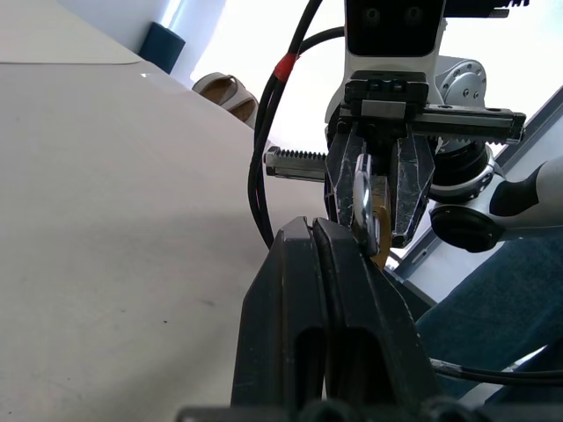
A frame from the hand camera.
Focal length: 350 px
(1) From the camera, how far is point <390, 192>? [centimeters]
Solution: The depth is 12.3 cm.
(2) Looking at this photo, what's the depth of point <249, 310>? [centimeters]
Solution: 6.6 cm or so.
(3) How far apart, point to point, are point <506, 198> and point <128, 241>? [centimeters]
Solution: Straight line: 30.6 cm.
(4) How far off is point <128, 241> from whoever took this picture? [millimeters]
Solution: 221 mm from the camera.
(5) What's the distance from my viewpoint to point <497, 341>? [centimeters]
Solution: Roughly 67.3 cm.
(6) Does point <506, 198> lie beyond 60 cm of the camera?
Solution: No
